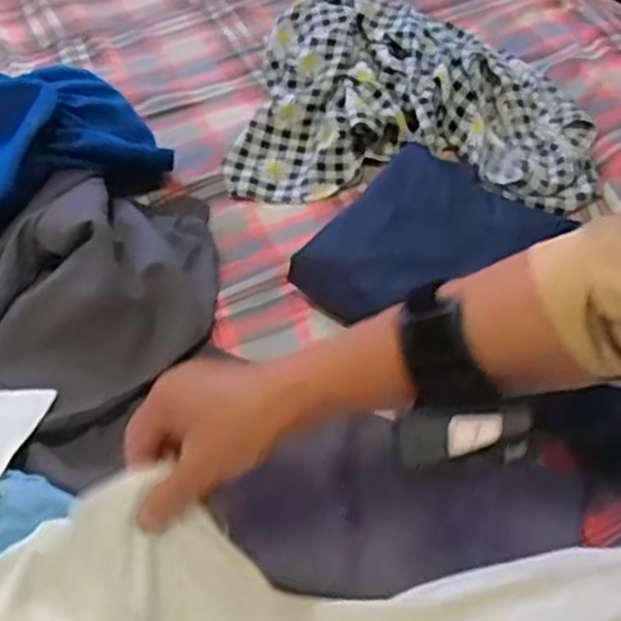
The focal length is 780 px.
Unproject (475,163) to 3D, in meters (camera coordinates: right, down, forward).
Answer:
(0.160, -0.143, 0.733)

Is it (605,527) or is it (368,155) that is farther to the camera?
(368,155)

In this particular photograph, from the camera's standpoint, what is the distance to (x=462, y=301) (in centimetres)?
40.2

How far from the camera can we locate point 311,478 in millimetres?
545

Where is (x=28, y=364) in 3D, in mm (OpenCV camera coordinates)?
(-205, 35, 615)

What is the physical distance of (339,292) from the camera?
62.4 cm

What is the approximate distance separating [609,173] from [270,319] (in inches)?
13.46

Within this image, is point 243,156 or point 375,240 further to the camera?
point 243,156

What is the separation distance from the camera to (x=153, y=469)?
19.11 inches

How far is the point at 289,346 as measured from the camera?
656 millimetres

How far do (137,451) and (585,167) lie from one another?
48.0 centimetres

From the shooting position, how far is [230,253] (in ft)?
2.38

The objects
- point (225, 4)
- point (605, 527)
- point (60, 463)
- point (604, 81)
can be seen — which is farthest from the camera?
point (225, 4)

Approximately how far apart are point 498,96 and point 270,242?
0.28 m

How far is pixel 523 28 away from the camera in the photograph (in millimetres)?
898

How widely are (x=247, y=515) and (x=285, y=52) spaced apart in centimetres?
52.2

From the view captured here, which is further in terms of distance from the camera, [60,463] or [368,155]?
[368,155]

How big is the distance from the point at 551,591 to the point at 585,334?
7.41 inches

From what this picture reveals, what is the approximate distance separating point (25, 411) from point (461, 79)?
492 mm

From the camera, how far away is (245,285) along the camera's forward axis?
700mm

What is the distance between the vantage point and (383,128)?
0.75m

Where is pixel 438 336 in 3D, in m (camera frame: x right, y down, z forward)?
(0.066, 0.011, 0.401)

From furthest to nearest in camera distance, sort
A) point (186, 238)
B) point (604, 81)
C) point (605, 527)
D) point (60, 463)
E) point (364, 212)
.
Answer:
point (604, 81)
point (186, 238)
point (364, 212)
point (60, 463)
point (605, 527)
